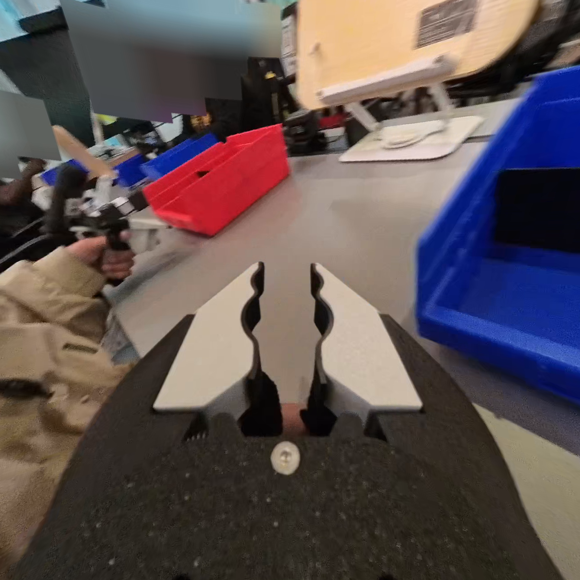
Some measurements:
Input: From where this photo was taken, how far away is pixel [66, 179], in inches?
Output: 15
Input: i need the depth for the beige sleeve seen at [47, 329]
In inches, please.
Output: 12
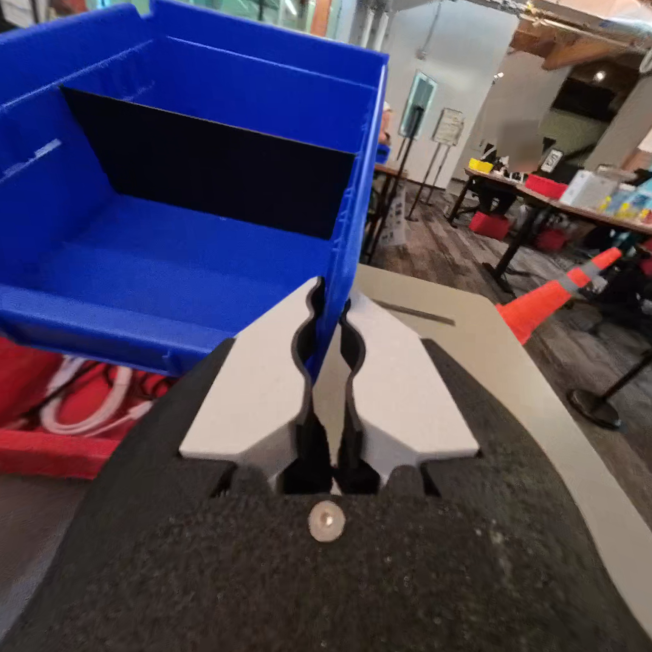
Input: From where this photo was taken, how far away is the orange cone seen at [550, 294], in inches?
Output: 68
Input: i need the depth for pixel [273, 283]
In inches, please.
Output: 9
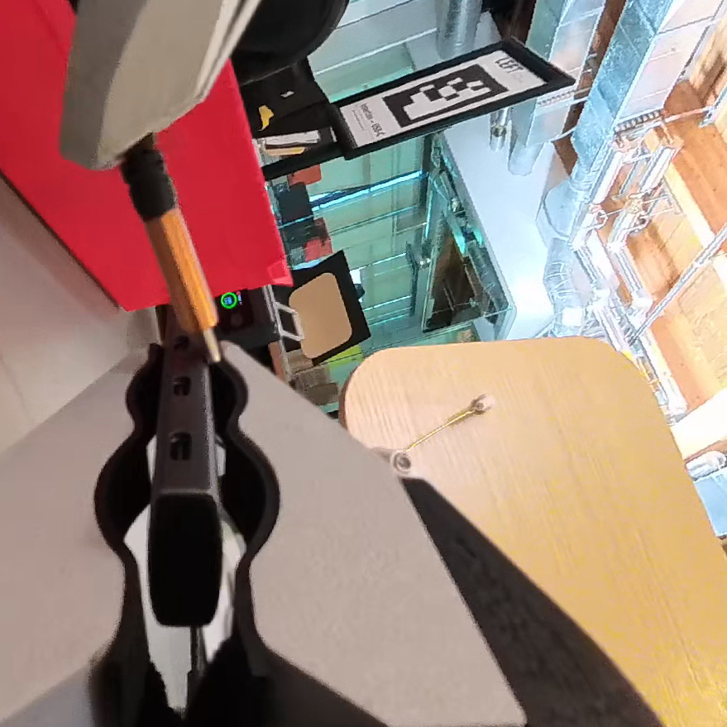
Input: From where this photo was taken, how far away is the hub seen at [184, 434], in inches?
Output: 4
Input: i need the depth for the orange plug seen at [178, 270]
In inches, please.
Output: 4
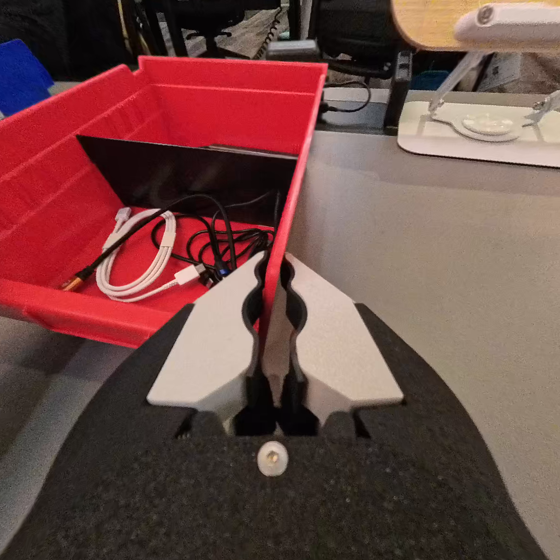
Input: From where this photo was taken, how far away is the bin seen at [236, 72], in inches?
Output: 11
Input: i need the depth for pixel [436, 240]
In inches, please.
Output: 10
